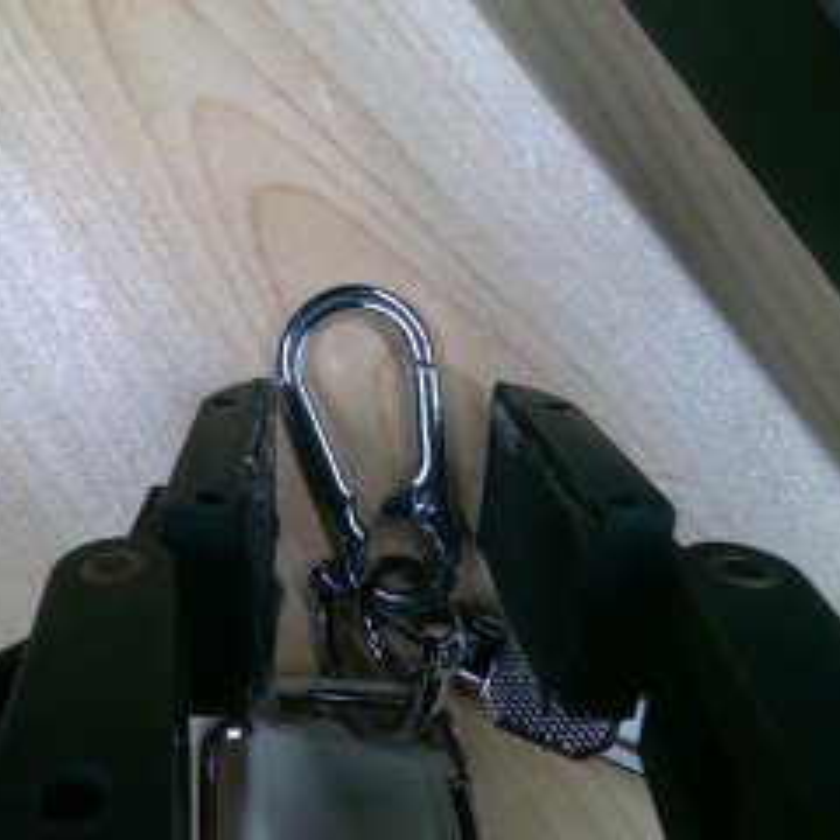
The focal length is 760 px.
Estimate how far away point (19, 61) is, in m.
0.11
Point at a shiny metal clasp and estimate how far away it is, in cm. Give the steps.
Pixel: (421, 502)
Endpoints: (339, 287), (411, 612)
Size in the image = √((411 - 339)² + (612 - 287)²) = 333 px
True size ≈ 4.5 cm
Depth = focal length · true size / size in the image = 760 · 4.5 / 333 = 10.3 cm
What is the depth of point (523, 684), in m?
0.09
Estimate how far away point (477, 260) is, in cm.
10.8
